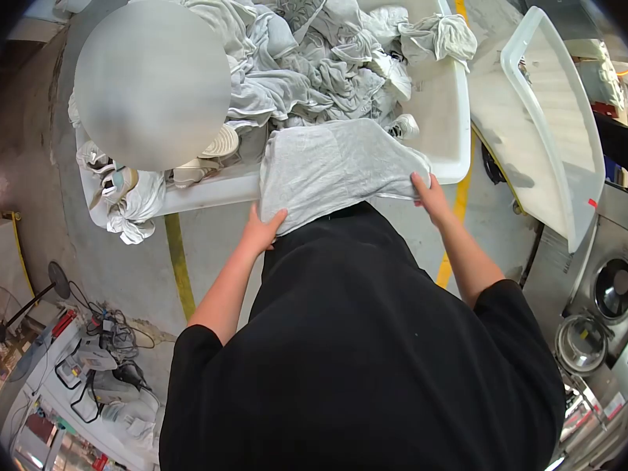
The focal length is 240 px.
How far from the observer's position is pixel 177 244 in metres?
1.461

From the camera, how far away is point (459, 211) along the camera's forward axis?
1.454 m

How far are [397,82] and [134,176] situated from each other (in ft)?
3.091

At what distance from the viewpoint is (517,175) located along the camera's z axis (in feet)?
3.752

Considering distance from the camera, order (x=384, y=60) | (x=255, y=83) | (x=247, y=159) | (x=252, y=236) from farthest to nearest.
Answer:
(x=247, y=159), (x=384, y=60), (x=255, y=83), (x=252, y=236)

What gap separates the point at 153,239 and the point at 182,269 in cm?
30.6

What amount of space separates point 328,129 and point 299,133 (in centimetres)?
9.2

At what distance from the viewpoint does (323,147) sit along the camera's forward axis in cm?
56.7

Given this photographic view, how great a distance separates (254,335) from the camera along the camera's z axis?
30.3 centimetres

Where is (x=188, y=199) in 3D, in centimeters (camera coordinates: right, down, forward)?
(-36.7, -10.9, 63.6)

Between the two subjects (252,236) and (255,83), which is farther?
(255,83)

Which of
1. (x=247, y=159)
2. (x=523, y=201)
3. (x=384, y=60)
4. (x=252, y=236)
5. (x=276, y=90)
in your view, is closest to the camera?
(x=252, y=236)

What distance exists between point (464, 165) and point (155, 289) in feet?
6.606

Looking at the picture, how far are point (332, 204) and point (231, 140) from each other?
0.327 metres

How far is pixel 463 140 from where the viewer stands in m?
0.622

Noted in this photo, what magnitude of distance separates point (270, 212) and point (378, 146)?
309 millimetres

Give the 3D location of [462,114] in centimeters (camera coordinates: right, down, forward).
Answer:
(46.7, -38.7, 59.0)

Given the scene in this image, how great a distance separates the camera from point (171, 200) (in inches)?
24.38

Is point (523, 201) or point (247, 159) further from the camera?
point (523, 201)

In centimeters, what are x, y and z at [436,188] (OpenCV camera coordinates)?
(30.5, -12.1, 54.0)

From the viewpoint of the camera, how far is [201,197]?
64.9 cm

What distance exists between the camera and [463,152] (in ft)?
2.085
